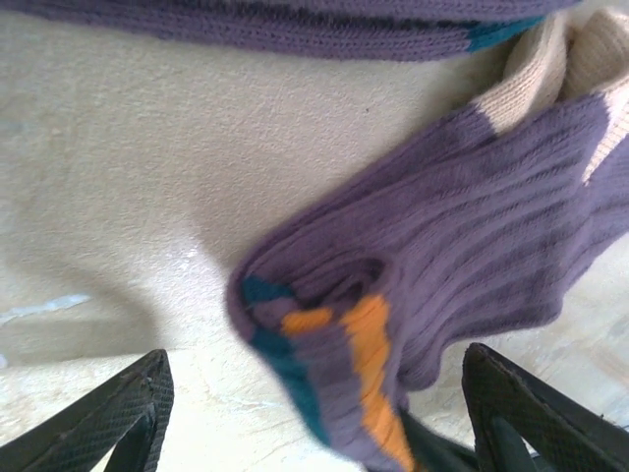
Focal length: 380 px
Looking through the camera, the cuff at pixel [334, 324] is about 8 centimetres away.
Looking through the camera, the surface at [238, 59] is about 8 centimetres away.
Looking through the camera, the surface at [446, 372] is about 17 centimetres away.
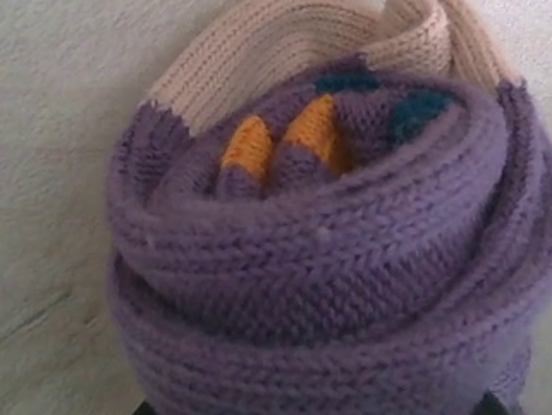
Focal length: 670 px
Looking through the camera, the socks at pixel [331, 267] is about 7 centimetres away.
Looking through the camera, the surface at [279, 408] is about 7 centimetres away.
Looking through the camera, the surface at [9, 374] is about 10 centimetres away.
